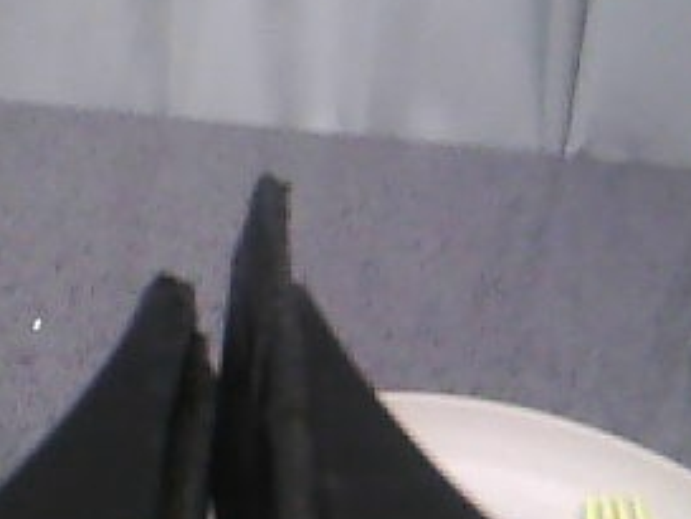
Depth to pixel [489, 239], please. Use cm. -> about 67.9 cm
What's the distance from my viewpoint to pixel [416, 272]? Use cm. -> about 63.1 cm
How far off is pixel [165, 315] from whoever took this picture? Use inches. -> about 4.5 in
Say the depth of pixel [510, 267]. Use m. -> about 0.651 m
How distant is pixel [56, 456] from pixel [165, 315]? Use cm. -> about 2.9 cm
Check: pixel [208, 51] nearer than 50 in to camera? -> yep
